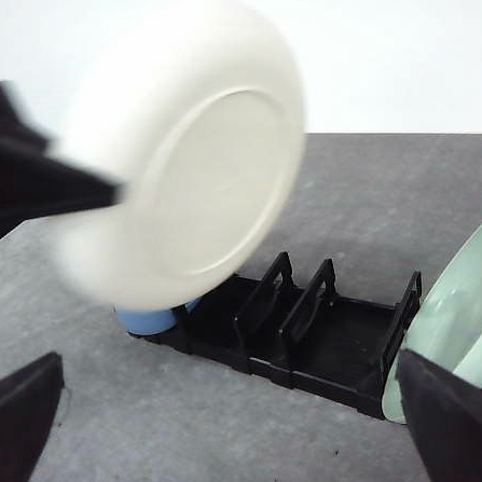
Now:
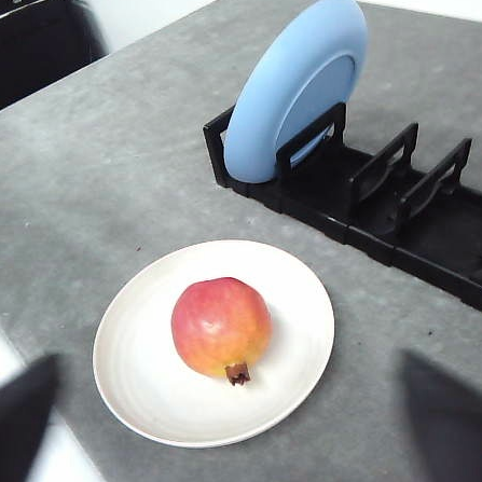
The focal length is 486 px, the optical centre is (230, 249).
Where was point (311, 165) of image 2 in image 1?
[210, 301]
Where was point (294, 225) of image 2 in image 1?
[205, 364]
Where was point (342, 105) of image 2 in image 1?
hidden
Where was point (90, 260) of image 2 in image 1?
hidden
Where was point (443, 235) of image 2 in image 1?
[333, 347]
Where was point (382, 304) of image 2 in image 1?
[291, 431]
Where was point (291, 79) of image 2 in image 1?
hidden
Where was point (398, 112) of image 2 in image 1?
[282, 232]
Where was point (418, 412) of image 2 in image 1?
on the gripper
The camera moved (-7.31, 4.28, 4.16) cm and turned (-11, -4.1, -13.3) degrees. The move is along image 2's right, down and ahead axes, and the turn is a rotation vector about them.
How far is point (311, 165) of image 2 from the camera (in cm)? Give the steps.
In image 1: (210, 301)
Lens distortion: small
Without the rotation = (210, 301) rotated by (11, 4.1, 13.3) degrees = (244, 206)
Shift in x = 244 − 311 = -67 px
Pixels from centre = 244 − 230 = 14 px
Depth = (focal length × move right − pixels from centre × move ahead) / shift = (486 × (-7.31) − 14 × 4.16) / (-67) = (-3552.66 − 58.24) / (-67) = -3610.9 / (-67) = 53.9 cm
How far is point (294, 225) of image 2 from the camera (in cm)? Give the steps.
In image 1: (205, 364)
Lens distortion: small
Without the rotation = (205, 364) rotated by (11, 4.1, 13.3) degrees = (225, 265)
Shift in x = 225 − 294 = -69 px
Pixels from centre = 225 − 230 = -5 px
Depth = (focal length × move right − pixels from centre × move ahead) / shift = (486 × (-7.31) − (-5) × 4.16) / (-69) = (-3552.66 − (-20.8)) / (-69) = -3531.86 / (-69) = 51.2 cm
